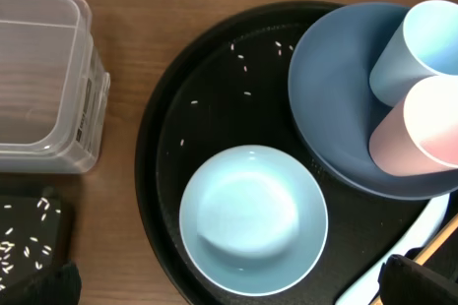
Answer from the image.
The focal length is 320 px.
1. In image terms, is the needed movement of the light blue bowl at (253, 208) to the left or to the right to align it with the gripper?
left
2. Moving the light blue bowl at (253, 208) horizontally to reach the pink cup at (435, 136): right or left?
right
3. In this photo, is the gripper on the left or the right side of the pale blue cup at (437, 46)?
left
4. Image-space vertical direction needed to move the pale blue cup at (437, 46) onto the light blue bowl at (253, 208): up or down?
down
